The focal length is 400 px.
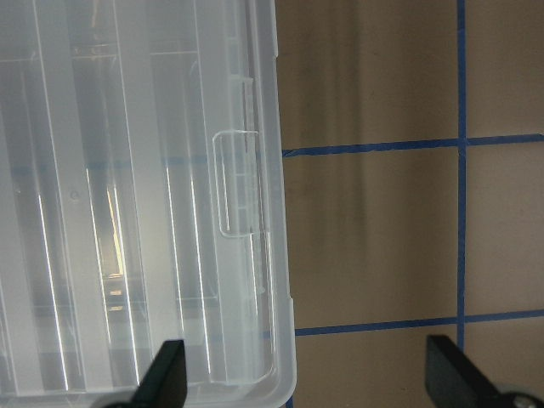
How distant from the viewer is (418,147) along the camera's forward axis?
1.655 feet

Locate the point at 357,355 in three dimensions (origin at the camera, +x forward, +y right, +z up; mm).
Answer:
(544, 115, -209)

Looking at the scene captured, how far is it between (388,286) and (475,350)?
0.523ft

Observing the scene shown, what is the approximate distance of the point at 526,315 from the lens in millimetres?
545

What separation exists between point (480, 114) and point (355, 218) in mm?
206

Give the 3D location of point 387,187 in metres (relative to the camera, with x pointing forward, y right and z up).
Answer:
(0.510, 0.146, 0.021)

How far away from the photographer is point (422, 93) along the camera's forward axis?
1.621 feet

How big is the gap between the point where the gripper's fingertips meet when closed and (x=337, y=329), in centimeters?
40.1

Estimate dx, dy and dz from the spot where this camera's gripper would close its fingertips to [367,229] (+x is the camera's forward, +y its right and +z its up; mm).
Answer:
(358, 111, 24)

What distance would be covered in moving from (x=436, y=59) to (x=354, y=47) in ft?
0.343

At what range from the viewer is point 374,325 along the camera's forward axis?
0.539m

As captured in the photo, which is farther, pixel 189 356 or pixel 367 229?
pixel 367 229

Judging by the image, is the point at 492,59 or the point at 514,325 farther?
the point at 514,325

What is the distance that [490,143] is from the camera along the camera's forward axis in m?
0.507

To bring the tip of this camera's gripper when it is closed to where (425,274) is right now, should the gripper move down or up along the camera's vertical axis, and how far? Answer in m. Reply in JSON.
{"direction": "down", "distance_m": 0.038}

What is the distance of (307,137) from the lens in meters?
0.496

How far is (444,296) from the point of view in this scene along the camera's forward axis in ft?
1.758

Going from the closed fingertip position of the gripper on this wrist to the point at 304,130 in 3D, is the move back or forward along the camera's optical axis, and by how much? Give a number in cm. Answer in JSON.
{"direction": "forward", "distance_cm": 33.5}

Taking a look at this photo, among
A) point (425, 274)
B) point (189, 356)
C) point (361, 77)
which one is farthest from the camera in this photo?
point (425, 274)

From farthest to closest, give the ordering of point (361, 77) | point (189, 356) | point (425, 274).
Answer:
point (425, 274), point (361, 77), point (189, 356)

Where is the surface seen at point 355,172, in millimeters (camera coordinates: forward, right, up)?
(506, 105, 41)

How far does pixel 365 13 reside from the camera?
47.7 cm

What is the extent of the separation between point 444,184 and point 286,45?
0.872 feet

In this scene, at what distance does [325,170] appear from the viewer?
0.504m

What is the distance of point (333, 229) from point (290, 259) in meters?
0.069

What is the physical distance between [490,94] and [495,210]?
149mm
